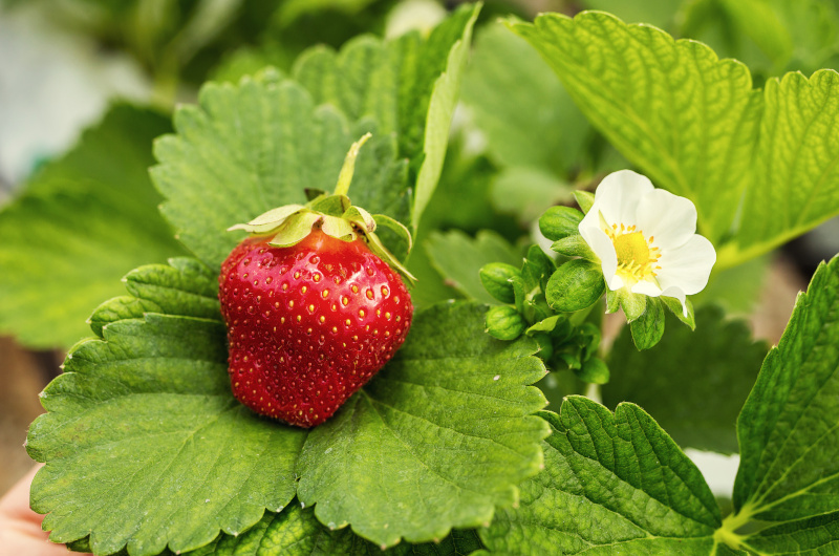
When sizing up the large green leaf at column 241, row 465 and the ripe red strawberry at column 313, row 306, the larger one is the large green leaf.
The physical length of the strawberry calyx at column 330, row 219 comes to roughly 1.2 inches.
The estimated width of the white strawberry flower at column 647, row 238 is 0.9 inches.
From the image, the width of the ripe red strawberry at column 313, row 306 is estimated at 1.3 inches.
